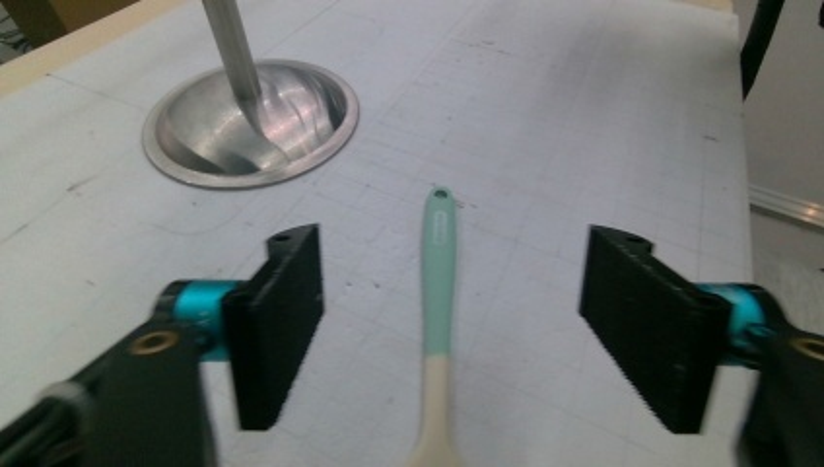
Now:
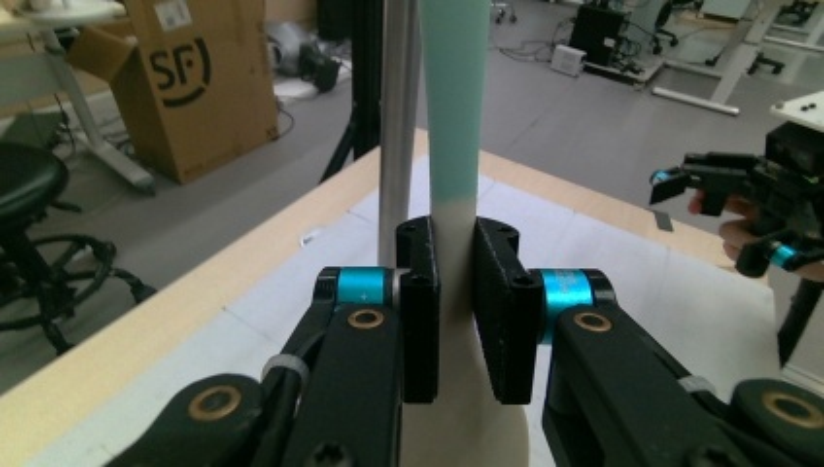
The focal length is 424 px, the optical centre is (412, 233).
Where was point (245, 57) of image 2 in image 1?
out of view
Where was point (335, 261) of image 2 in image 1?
[201, 25]
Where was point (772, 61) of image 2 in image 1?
out of view
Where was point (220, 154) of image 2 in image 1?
hidden
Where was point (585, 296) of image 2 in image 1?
on the gripper
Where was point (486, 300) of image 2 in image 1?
on the gripper
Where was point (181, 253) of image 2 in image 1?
hidden
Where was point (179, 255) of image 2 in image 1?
hidden
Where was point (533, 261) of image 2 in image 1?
[452, 8]
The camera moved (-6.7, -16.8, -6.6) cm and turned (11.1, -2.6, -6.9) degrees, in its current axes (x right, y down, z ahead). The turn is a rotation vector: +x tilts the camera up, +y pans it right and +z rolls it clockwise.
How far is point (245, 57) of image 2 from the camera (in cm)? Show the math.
Same point in image 1: out of view, so can't triangulate
Depth by eye ≈ 168.8 cm
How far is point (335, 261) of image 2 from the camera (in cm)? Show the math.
Same point in image 1: (201, 25)
Lens distortion: small
With the camera's turn undone = (201, 25) rotated by (-11.1, 2.6, 6.9) degrees = (258, 102)
Shift in y = 102 − 261 = -159 px
Pixels from centre = 102 − 233 = -131 px
Depth = (focal length × move down − pixels from centre × move ahead) ÷ shift = (424 × (-16.8) − (-131) × (-6.6)) ÷ (-159) = (-7123.2 − 864.6) ÷ (-159) = -7987.8 ÷ (-159) = 50.2 cm
